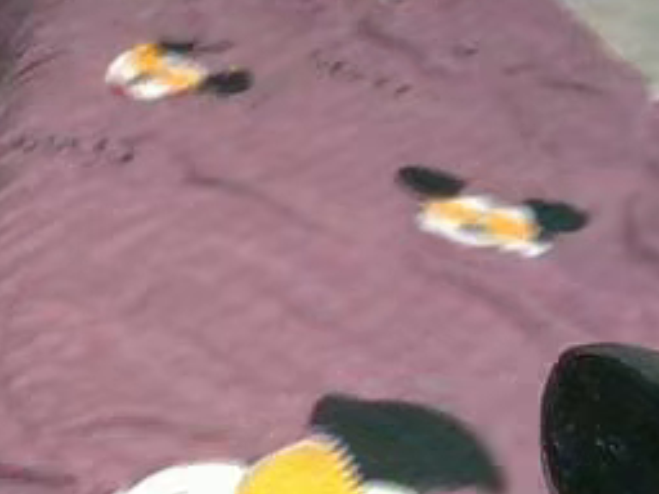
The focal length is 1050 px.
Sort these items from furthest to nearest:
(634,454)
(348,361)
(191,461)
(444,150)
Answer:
(444,150)
(348,361)
(191,461)
(634,454)

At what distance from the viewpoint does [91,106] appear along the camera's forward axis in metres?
0.891

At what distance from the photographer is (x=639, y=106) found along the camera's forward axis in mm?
1043

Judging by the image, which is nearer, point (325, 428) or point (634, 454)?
point (634, 454)

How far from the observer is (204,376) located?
1.981 ft

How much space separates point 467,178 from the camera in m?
0.881

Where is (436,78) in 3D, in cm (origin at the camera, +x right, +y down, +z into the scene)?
(9.6, -15.9, 103.2)

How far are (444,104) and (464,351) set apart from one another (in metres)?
0.378

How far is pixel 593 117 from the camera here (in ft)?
3.322

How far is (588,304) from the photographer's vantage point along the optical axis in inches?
29.07

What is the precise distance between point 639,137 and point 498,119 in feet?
0.404

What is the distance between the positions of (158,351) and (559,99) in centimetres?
56.0

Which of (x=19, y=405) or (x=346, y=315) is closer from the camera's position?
(x=19, y=405)

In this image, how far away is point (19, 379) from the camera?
581 millimetres

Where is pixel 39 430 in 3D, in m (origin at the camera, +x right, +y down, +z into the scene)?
(-0.157, 0.100, 0.546)

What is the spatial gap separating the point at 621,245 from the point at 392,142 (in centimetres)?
20.7

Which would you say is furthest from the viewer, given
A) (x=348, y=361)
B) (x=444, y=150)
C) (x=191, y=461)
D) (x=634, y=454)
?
(x=444, y=150)

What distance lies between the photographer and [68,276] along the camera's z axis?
674 millimetres

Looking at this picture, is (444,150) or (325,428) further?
(444,150)

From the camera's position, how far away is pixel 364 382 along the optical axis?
2.044ft

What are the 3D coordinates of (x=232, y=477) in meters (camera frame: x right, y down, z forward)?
(-0.050, 0.119, 0.535)

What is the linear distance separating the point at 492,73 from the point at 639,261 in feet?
1.060

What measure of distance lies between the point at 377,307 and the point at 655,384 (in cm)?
60.6
